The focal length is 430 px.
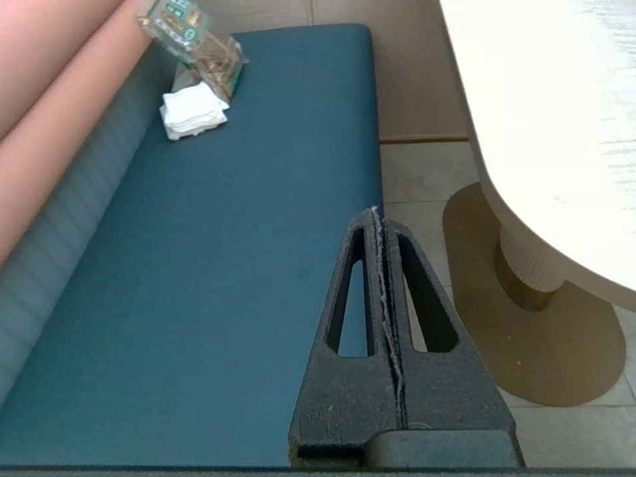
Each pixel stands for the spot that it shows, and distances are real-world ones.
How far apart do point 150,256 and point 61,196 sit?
18.8cm

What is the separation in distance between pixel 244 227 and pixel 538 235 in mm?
546

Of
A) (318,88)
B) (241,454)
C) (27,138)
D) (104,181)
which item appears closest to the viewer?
(241,454)

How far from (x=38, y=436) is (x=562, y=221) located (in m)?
0.646

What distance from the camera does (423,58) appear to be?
147.1 centimetres

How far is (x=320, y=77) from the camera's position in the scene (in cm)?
111.3

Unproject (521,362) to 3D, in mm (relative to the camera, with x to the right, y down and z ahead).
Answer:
(496, 301, 1023)

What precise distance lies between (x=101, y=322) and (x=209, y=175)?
0.356 m

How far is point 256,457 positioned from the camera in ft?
1.650

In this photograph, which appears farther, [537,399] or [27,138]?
[537,399]

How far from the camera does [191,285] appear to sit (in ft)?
2.278

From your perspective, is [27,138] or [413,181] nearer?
[27,138]

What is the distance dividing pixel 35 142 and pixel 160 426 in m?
0.450

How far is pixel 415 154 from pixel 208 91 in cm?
86.8

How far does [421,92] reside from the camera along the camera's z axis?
1.564 meters

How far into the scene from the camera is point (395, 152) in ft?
5.460

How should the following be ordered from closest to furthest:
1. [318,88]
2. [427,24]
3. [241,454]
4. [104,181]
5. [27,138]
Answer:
[241,454]
[27,138]
[104,181]
[318,88]
[427,24]

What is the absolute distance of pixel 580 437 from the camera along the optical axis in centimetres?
90.7

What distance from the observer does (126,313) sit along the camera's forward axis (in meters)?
0.671

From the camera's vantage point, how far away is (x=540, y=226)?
315 millimetres

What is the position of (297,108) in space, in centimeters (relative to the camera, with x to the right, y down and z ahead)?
(-4.5, -30.6, 102.2)

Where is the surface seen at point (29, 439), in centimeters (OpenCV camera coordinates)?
(-36.4, 25.5, 55.7)

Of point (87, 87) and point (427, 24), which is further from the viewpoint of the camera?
point (427, 24)
